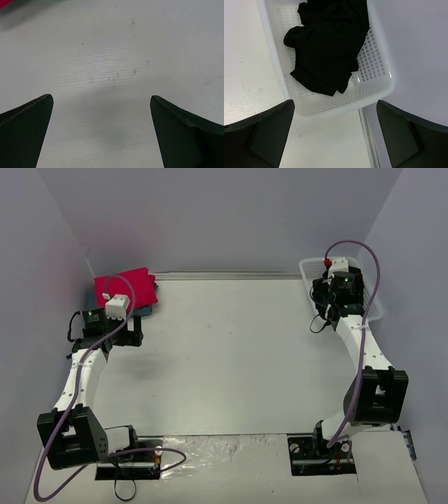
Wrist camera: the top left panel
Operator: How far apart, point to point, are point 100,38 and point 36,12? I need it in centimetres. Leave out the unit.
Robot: 11.9
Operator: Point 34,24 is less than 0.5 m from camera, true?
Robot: yep
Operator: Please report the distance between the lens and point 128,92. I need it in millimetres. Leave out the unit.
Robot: 294
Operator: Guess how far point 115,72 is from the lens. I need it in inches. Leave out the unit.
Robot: 11.5
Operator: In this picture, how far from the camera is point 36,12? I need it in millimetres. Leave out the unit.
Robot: 286
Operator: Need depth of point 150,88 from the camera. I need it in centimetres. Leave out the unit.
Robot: 29.6
